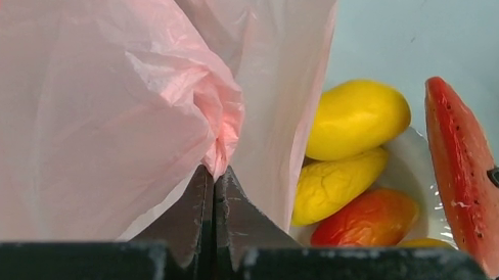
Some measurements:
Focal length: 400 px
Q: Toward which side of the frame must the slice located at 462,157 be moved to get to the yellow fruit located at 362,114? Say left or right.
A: left
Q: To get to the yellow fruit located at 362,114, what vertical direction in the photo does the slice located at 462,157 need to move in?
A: up
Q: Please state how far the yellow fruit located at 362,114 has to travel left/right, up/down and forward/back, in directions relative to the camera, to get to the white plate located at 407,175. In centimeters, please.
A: right: 6.6; down: 5.9; forward: 5.7
